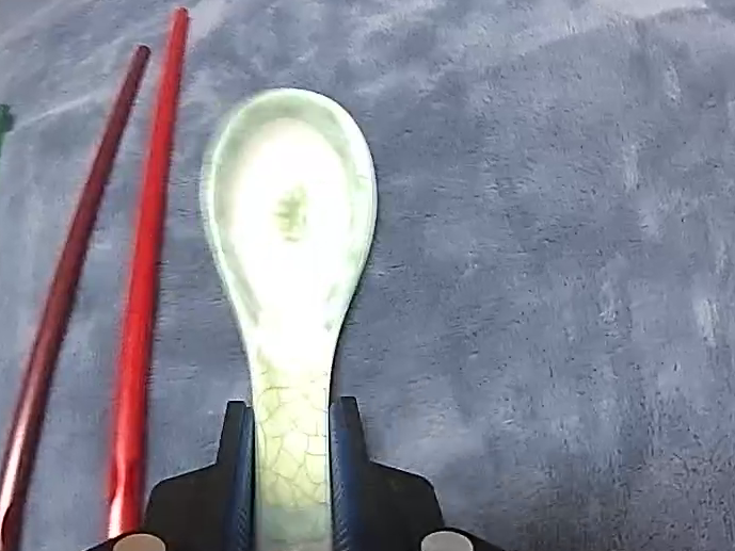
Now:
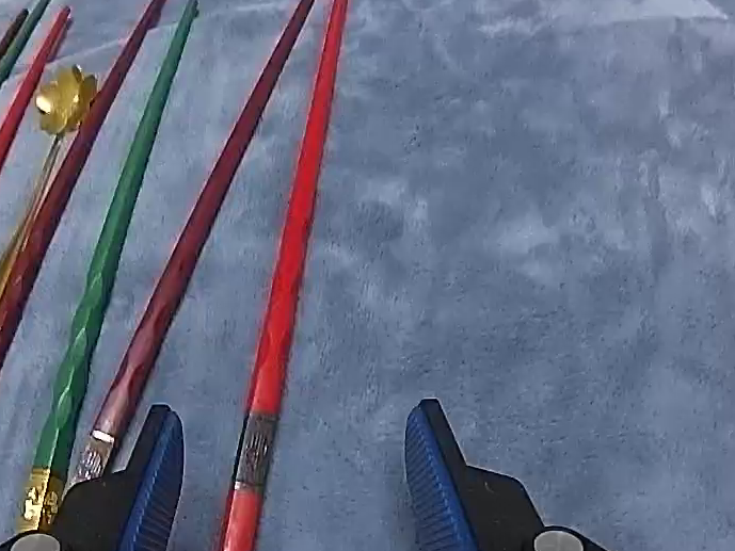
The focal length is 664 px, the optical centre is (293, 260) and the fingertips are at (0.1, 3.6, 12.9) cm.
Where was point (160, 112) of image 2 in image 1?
out of view
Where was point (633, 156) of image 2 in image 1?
[589, 274]
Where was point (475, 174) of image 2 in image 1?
[359, 350]
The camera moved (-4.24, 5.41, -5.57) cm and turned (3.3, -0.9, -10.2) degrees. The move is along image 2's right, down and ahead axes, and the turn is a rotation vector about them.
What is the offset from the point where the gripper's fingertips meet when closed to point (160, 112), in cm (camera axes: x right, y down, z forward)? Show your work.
Match in image 1: out of view, so can't triangulate
Estimated depth ≈ 22.9 cm
Right of the camera ≈ -4.7 cm
Down from the camera ≈ -5.3 cm
Offset = (right, down, depth) - fingertips = (-4.7, -5.3, 22.9) - (0.1, 3.6, 12.9) = (-4.8, -8.9, 10.0) cm
Would the fingertips close on that exact spot? no
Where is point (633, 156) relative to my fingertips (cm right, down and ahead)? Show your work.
Match in image 1: (589, 274)
Lens distortion: too large to triangulate
Estimated depth ≈ 18.3 cm
Right of the camera ≈ 10.5 cm
Down from the camera ≈ -3.2 cm
Offset = (right, down, depth) - fingertips = (10.5, -3.2, 18.3) - (0.1, 3.6, 12.9) = (10.4, -6.8, 5.4) cm
Would the fingertips close on that exact spot? no
